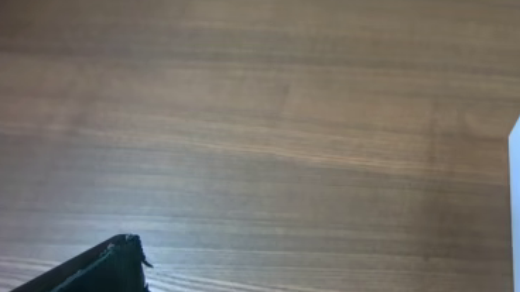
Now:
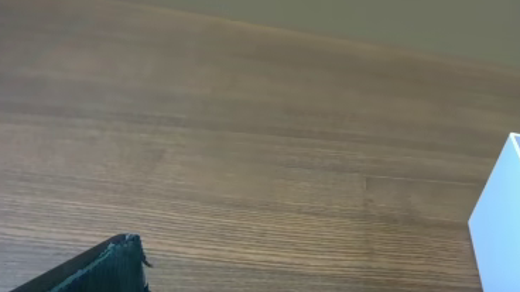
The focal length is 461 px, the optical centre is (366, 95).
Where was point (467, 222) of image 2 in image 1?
[507, 137]
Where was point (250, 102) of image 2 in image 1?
[345, 36]
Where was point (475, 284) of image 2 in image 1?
[505, 183]
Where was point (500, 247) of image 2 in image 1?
out of view
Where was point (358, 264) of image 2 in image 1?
[423, 168]
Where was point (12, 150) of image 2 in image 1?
[195, 89]
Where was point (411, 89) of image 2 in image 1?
[479, 12]
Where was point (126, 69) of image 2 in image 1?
[251, 13]
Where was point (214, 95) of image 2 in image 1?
[317, 32]
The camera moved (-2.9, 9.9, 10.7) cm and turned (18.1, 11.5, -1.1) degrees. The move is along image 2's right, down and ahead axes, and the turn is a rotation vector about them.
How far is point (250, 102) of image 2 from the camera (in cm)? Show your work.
Match in image 1: (345, 36)
Lens distortion: small
With the camera's turn undone = (345, 36) rotated by (-18.1, -11.5, 1.1) degrees = (248, 183)
Disparity in y = 183 - 102 = 81 px
Pixels from centre = 183 - 95 = 88 px
Depth = (focal length * move down - pixels from centre * move ahead) / disparity = (461 * 9.9 - 88 * 10.7) / 81 = (4563.9 - 941.6) / 81 = 3622.3 / 81 = 44.7 cm
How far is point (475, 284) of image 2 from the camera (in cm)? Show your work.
Match in image 1: (505, 183)
Lens distortion: small
With the camera's turn undone = (505, 183) rotated by (-18.1, -11.5, 1.1) degrees = (415, 345)
Disparity in y = 345 - 284 = 61 px
Pixels from centre = 345 - 95 = 250 px
Depth = (focal length * move down - pixels from centre * move ahead) / disparity = (461 * 9.9 - 250 * 10.7) / 61 = (4563.9 - 2675) / 61 = 1888.9 / 61 = 31.0 cm
